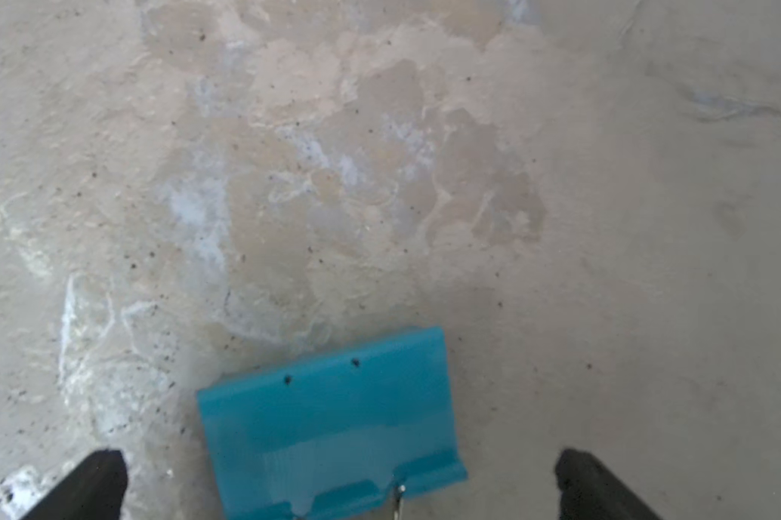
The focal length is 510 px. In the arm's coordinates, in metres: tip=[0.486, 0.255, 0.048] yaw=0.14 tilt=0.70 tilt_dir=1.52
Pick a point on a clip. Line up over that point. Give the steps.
Clip: at (331, 439)
Where the gripper would land: (337, 474)
Gap right in the picture ≈ -0.001 m
Gap up in the picture ≈ 0.006 m
Picture right, in the arm's axes = (cos(yaw), sin(yaw)) = (cos(0.14), sin(0.14)) = (0.990, 0.140)
Picture up, in the arm's axes = (-sin(yaw), cos(yaw)) = (-0.140, 0.990)
Move = gap right · picture right + gap up · picture up = -0.001 · (0.990, 0.140) + 0.006 · (-0.140, 0.990) = (-0.002, 0.006) m
Goal = tip + move = (0.486, 0.255) + (-0.002, 0.006) = (0.484, 0.261) m
Distance to move = √((-0.002)² + 0.006²) = 0.006 m
Already lined up (within 0.02 m)? 0.006 < 0.02, so yes
